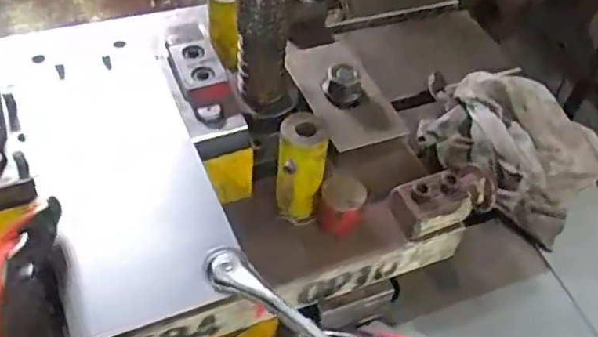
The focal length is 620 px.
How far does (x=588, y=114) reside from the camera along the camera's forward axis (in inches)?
101.77

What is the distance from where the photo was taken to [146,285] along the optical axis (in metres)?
0.414

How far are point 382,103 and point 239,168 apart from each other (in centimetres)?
17.4

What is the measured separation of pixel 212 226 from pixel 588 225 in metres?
0.502

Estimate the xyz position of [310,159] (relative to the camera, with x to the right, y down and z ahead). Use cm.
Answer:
(1.0, -0.7, 50.3)

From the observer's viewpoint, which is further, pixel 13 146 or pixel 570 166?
pixel 570 166

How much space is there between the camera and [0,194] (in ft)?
1.475

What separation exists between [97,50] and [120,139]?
4.45 inches

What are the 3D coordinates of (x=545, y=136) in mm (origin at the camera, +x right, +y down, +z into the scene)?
(319, -41, 800)

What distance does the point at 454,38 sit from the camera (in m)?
1.061

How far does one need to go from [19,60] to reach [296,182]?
26.6cm

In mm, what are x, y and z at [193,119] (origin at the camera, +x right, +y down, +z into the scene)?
(-87, -40, 513)

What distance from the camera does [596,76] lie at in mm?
2335

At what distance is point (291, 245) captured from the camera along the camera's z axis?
563mm

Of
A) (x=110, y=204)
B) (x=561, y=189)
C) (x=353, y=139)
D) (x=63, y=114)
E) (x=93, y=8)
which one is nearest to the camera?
(x=110, y=204)

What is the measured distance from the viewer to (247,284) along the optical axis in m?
0.393

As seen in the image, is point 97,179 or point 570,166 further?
point 570,166

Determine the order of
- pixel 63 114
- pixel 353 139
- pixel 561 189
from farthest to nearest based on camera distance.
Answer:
pixel 561 189 → pixel 353 139 → pixel 63 114

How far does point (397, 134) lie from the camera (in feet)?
2.012

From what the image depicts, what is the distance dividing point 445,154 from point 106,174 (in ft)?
1.484

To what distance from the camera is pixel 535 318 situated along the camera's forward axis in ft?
2.181

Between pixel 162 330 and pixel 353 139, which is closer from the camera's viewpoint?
pixel 162 330

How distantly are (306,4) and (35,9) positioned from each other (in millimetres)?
767
